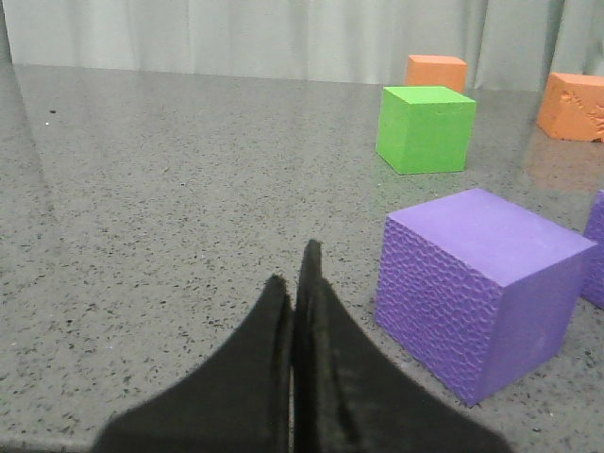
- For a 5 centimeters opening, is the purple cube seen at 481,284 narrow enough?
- no
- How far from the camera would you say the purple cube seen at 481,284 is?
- Somewhere near 0.166 meters.
